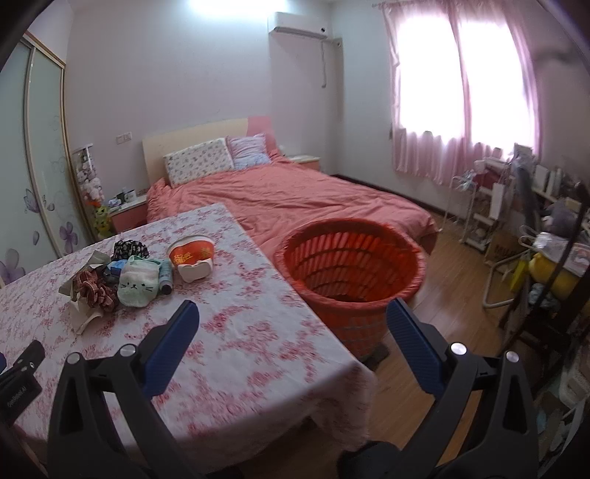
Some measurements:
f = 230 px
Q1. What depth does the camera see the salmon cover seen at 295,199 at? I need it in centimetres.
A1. About 137 cm.

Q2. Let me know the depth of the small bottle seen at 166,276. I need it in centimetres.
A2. About 32 cm.

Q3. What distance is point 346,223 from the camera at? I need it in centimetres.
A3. About 51 cm.

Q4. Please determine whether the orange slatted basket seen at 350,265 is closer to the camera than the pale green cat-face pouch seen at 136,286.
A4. Nope.

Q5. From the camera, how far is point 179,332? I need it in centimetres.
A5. About 9 cm.

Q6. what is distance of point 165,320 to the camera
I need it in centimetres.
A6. About 27 cm.

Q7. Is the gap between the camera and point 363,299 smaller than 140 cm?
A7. Yep.

